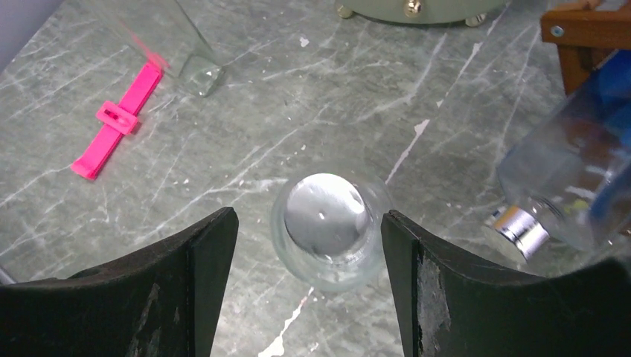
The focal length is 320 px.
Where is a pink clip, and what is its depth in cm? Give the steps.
Position in the image: (119, 118)
Opposite edges: (75, 172), (156, 67)
Span in the image = sqrt((156 - 75)^2 + (172 - 67)^2) = 133 px
Real span: about 15.9 cm
Depth = focal length * real span / span in the image = 320 * 15.9 / 133 = 38.3 cm
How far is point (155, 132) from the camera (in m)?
0.396
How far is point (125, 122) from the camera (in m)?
0.385
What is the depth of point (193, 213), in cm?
37.3
